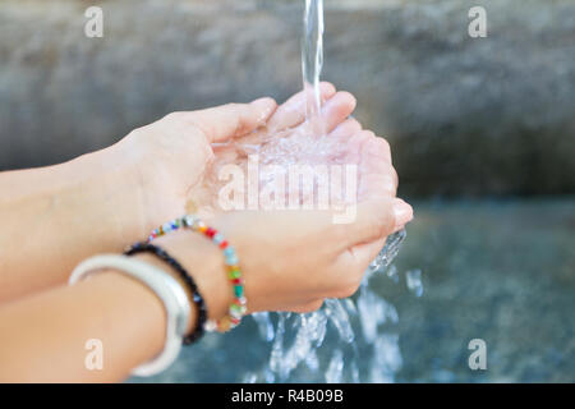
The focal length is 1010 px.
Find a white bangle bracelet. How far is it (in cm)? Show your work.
Position in the image: (160, 289)
Edges: (110, 254), (180, 348)
Apparent span = √((180 − 110)² + (348 − 254)²) = 117 px
Real span ≈ 5.6 cm
Distance = focal length × real span ÷ apparent span = 1010 × 5.6 ÷ 117 = 48.3 cm
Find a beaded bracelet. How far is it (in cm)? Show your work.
Position in the image: (230, 267)
Edges: (185, 215), (242, 317)
Apparent span = √((242 − 185)² + (317 − 215)²) = 117 px
Real span ≈ 6.1 cm
Distance = focal length × real span ÷ apparent span = 1010 × 6.1 ÷ 117 = 52.7 cm
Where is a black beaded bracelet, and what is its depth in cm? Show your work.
Position in the image: (184, 277)
Edges: (148, 243), (203, 331)
Apparent span = √((203 − 148)² + (331 − 243)²) = 104 px
Real span ≈ 5.1 cm
Distance = focal length × real span ÷ apparent span = 1010 × 5.1 ÷ 104 = 49.5 cm
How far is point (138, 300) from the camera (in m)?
0.473
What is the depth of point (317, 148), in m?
0.720
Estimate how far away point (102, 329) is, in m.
0.463
